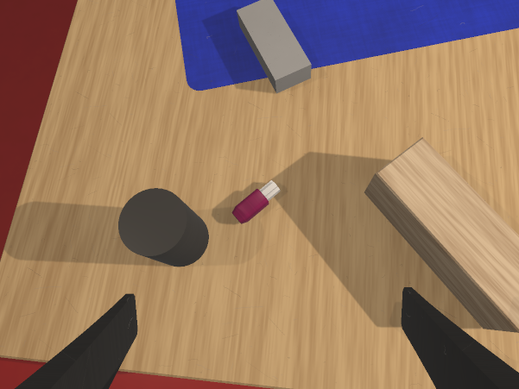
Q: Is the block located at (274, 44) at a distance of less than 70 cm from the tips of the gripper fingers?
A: Yes
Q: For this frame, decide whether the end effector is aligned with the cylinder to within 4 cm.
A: No
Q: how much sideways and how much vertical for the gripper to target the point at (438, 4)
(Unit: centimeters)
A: I'd say 18.0 cm right and 18.6 cm up.
